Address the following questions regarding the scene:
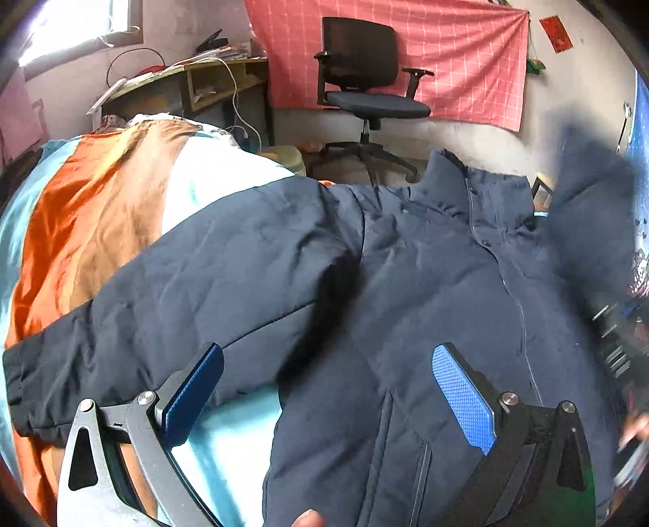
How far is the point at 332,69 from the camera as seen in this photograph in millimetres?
967

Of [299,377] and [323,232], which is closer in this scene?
[299,377]

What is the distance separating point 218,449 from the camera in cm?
13.9

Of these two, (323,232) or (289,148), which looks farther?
(289,148)

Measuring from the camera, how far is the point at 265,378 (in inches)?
6.01

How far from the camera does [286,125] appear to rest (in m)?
1.415

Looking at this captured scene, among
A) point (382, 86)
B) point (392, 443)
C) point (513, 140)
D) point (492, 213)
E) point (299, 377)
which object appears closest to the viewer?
point (392, 443)

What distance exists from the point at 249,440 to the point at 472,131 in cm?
199.2

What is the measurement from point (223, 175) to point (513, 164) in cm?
216.8

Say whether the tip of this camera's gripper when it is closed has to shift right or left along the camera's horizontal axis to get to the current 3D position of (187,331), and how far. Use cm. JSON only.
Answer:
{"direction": "left", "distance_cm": 10.3}

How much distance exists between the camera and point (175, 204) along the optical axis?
0.740ft

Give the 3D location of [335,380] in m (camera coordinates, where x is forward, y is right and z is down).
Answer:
(0.154, 0.006, 0.070)

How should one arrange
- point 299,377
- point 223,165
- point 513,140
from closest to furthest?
point 299,377 → point 223,165 → point 513,140

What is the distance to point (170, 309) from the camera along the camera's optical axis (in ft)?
0.556

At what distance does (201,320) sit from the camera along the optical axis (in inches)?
6.55

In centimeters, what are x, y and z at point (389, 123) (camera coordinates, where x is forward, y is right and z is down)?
(139.7, 41.8, -99.3)

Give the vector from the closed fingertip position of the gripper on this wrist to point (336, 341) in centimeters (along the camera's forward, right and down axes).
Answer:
(4.3, 0.7, 1.3)

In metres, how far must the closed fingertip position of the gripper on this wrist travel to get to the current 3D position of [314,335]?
0.046

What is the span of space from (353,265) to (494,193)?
29.6cm

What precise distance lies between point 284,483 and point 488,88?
2.030 m

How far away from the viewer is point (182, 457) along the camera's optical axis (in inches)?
5.05

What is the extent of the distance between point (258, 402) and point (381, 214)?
224mm

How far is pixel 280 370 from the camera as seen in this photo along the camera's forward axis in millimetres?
156

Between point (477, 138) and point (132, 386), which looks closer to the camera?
point (132, 386)

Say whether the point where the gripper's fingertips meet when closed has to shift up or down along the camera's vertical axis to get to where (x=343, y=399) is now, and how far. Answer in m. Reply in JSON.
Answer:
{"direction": "down", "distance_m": 0.046}

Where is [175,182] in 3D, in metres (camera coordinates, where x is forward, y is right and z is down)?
(0.235, -0.173, -0.105)

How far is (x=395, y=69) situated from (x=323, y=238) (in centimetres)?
142.6
